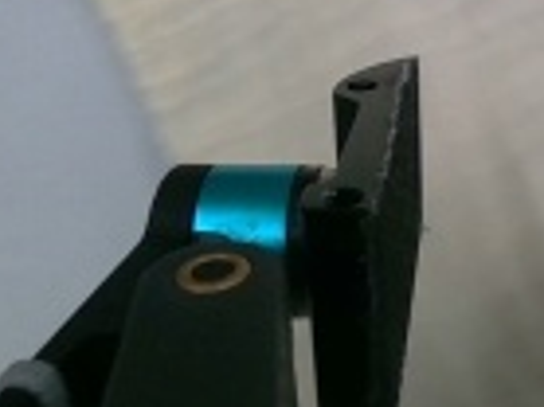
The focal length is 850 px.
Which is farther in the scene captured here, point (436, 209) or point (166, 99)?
point (166, 99)

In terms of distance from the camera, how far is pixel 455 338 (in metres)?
0.129

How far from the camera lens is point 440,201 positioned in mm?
139

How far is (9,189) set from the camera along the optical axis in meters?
0.167

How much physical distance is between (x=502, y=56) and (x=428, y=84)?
1.4cm

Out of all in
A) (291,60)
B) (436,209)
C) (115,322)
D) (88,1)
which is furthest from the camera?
(88,1)

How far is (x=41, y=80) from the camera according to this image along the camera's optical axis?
0.575 feet

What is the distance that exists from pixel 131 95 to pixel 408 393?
0.077 metres

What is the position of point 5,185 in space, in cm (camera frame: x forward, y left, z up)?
(16.7, 4.6, 0.4)

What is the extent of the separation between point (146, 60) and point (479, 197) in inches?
2.79

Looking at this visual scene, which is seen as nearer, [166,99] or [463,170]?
[463,170]

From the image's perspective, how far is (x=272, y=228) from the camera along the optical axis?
79mm

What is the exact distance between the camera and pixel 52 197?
0.163m

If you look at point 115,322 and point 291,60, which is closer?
point 115,322

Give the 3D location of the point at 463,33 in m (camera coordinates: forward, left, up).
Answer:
(0.151, -0.035, 0.031)

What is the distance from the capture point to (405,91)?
9.5 cm

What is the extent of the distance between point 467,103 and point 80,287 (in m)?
0.071

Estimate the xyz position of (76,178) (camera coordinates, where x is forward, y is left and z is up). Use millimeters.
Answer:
(163, 33, 5)

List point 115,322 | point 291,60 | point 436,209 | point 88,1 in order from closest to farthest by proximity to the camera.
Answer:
point 115,322
point 436,209
point 291,60
point 88,1

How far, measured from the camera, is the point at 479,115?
5.62 inches

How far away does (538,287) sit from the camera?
0.420ft

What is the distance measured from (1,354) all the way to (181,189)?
0.078 m
